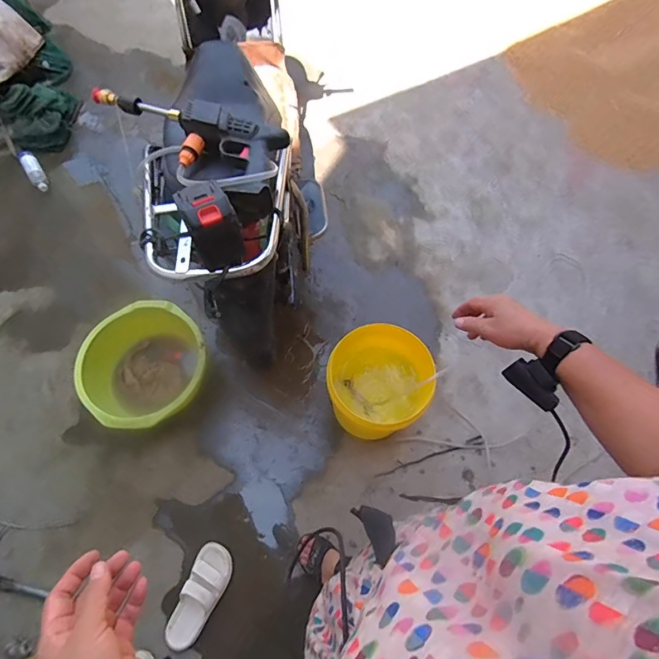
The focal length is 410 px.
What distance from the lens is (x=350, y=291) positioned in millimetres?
1615

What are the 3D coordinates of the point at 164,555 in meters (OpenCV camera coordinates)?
(-0.503, 0.686, 1.240)

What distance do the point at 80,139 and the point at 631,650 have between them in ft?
8.126

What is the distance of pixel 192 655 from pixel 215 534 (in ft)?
1.020

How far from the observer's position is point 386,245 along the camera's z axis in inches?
67.27

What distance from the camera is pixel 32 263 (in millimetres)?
1605

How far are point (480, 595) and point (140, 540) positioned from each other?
4.193ft

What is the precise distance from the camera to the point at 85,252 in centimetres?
168.3

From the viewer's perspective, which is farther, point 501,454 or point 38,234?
point 38,234

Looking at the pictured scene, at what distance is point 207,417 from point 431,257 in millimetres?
1065

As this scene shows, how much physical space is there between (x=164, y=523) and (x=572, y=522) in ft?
4.326

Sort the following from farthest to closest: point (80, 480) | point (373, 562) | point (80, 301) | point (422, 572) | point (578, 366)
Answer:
point (80, 301)
point (80, 480)
point (578, 366)
point (373, 562)
point (422, 572)

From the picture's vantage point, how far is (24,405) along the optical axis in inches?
54.72

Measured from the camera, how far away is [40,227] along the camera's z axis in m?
1.662

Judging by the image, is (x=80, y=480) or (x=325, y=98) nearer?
(x=80, y=480)

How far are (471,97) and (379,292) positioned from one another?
1269 millimetres

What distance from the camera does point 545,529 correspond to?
10.55 inches

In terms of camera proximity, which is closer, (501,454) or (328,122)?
(501,454)

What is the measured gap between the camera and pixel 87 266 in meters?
1.650

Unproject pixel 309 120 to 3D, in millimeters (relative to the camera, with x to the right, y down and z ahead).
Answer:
(-100, -1032, 2029)

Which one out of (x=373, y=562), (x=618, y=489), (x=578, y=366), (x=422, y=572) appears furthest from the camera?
(x=578, y=366)

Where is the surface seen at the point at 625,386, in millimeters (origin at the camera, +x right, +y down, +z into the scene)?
(311, 59, 435)

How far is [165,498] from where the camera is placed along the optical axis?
4.328 feet
